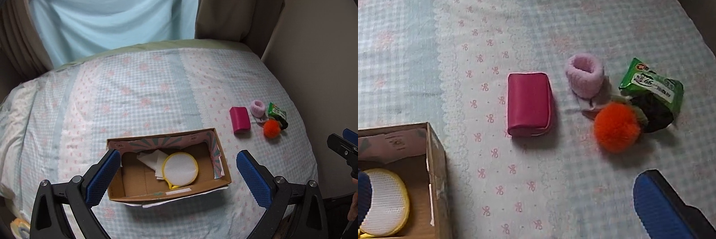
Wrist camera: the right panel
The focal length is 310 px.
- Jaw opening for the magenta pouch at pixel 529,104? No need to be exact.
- 76 millimetres
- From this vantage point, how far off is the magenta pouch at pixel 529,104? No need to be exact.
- 481 millimetres
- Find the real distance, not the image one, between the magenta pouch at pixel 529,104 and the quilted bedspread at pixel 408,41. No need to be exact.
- 291 millimetres
